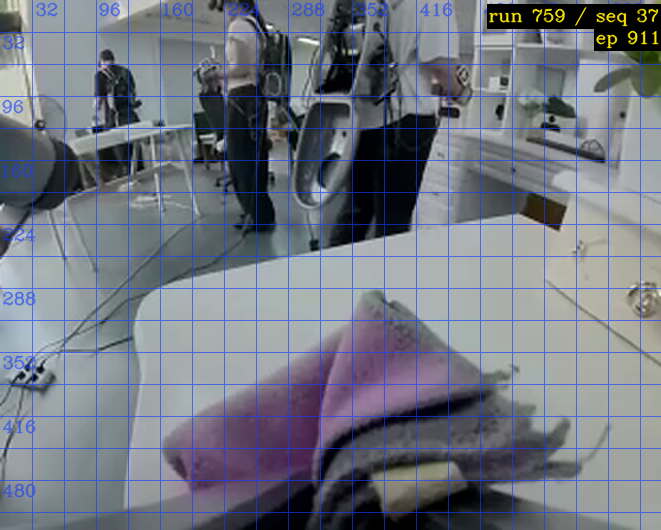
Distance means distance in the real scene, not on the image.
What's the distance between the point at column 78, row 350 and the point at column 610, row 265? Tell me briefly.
1.75 meters or so.
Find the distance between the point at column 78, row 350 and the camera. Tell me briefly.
1.23 meters, roughly.
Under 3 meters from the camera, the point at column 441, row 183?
yep
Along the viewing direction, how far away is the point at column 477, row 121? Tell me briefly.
About 1.90 meters from the camera.
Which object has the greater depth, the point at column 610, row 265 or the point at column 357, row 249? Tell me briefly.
The point at column 357, row 249.
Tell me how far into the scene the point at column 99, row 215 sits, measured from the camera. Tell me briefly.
Somewhere near 2.84 meters.
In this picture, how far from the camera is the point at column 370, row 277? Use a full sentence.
The camera is 0.25 meters from the point at column 370, row 277.
